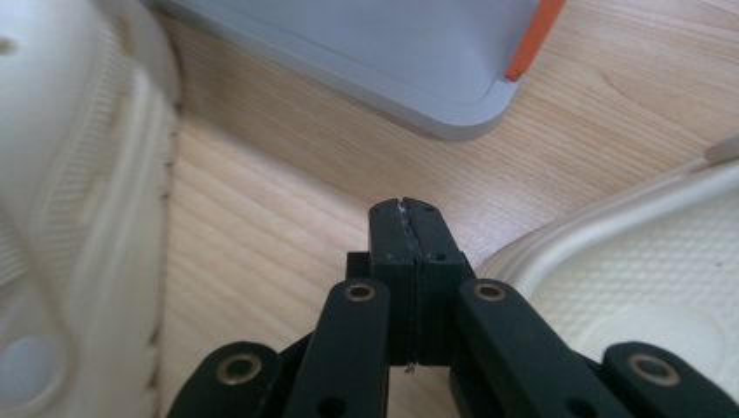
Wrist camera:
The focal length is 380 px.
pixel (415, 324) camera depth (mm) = 81
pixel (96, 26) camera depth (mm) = 140
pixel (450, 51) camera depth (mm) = 165
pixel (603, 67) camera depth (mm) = 165
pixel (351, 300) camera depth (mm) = 70
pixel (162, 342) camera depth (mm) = 149
